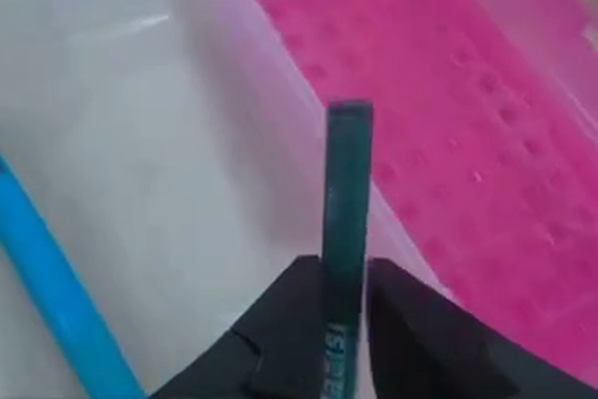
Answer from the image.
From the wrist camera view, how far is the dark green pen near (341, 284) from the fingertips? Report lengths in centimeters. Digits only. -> 1.0
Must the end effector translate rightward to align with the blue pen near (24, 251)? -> no
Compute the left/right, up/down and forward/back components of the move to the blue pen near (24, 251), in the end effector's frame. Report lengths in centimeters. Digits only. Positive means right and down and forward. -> -8.9, 2.7, 6.1
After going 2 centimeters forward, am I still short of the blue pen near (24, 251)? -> yes
